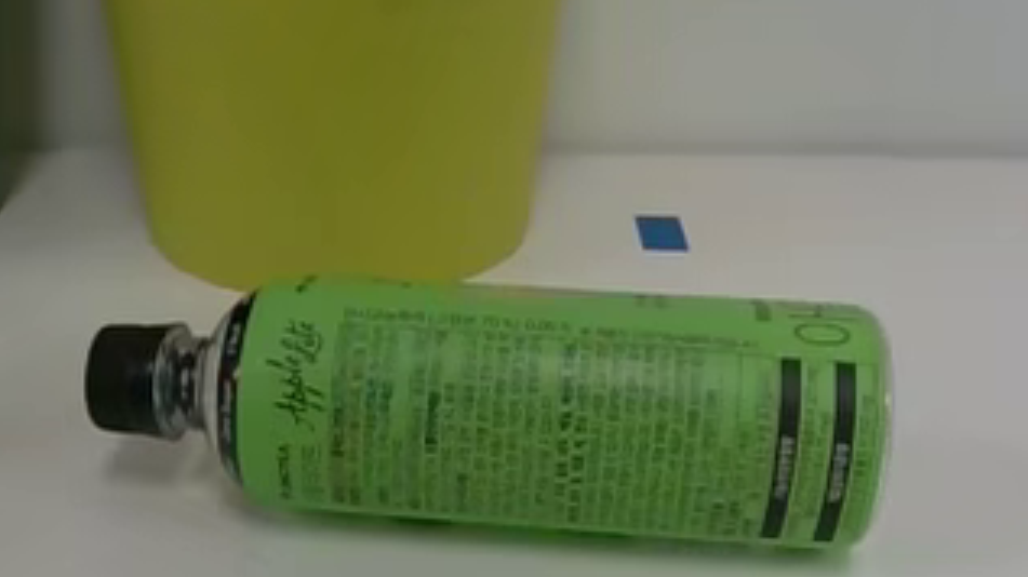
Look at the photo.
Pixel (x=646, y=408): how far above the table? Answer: about 4.9 cm
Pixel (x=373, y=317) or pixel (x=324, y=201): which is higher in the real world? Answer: pixel (x=373, y=317)
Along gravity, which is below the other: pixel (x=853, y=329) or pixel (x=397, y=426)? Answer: pixel (x=397, y=426)
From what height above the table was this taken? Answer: about 20.3 cm
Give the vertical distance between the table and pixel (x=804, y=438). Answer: about 4.5 cm
